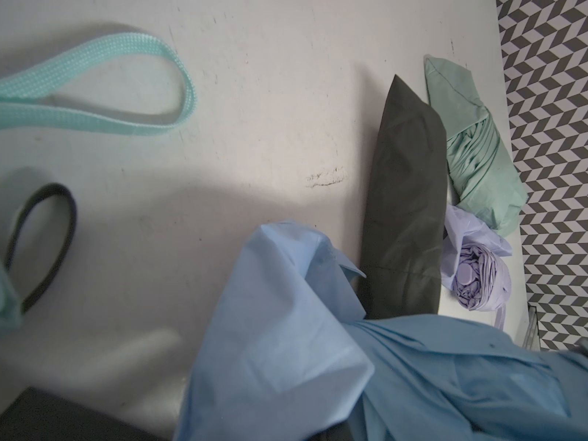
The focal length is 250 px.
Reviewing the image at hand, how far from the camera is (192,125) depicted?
0.113 meters

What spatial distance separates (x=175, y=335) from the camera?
0.099 meters

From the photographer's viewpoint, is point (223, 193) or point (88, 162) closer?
point (88, 162)

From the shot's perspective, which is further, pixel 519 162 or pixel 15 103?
pixel 519 162

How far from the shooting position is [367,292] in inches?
5.88

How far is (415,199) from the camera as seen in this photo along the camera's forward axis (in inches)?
6.22

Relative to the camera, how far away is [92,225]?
88mm

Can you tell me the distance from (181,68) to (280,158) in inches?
2.28

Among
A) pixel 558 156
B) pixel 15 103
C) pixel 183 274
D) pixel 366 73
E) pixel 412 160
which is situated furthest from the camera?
pixel 558 156

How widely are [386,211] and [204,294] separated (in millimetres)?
116

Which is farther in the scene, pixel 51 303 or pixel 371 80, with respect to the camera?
pixel 371 80

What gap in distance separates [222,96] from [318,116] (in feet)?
0.213

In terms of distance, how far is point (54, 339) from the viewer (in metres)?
0.080

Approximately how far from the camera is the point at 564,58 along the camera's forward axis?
1.638 feet

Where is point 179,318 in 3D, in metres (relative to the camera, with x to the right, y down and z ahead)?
(-0.047, 0.038, 0.101)

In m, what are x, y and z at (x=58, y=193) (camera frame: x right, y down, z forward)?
(-0.075, -0.008, 0.082)

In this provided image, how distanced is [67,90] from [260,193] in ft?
0.254

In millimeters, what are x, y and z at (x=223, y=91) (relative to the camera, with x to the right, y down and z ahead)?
(-33, -58, 124)

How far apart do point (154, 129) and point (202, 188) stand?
2.7cm

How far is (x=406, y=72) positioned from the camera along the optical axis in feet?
0.802

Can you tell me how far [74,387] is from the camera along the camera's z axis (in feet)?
0.265

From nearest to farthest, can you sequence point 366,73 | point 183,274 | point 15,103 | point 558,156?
point 15,103 → point 183,274 → point 366,73 → point 558,156

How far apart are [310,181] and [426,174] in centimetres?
8.0
